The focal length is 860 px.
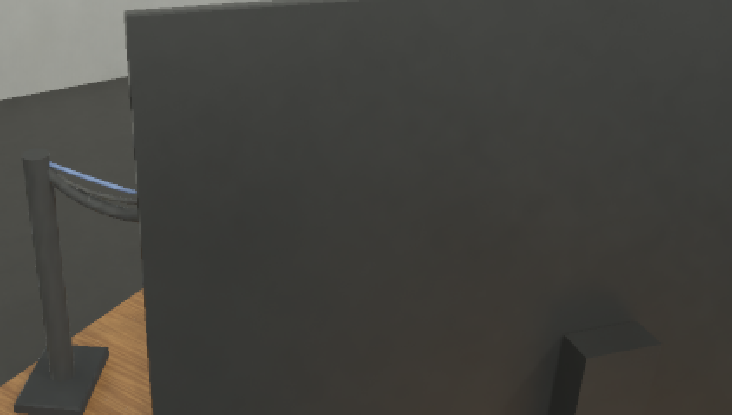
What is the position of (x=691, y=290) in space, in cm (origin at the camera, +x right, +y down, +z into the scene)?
(21.4, 5.4, 60.5)

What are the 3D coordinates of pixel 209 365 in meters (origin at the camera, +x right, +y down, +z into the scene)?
(-0.090, 0.089, 0.488)

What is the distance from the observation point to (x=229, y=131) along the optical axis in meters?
0.424

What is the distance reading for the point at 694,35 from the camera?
504mm

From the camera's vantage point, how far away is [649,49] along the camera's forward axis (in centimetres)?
49.7

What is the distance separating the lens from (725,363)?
0.656m

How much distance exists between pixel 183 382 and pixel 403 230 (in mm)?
152

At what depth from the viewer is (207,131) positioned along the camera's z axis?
0.420 meters

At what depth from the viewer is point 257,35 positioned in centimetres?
40.6

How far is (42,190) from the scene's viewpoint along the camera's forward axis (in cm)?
78.4

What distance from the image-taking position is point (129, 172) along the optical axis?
273.4 cm

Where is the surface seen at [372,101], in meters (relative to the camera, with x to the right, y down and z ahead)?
(0.002, -0.055, 0.447)

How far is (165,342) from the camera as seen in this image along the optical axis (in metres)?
0.470
